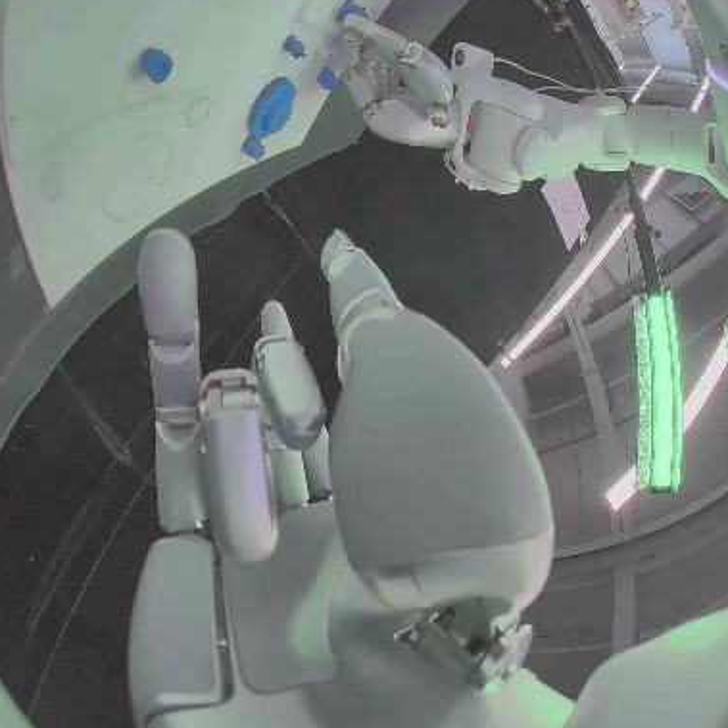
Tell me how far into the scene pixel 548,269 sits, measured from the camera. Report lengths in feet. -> 3.3 ft
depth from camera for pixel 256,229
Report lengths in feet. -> 2.5 ft
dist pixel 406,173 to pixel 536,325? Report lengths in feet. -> 5.8 ft
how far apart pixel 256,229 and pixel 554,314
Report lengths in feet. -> 7.8 ft
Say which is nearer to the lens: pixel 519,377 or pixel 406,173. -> pixel 406,173
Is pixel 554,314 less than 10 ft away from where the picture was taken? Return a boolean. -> true
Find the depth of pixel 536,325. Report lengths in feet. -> 6.5 ft
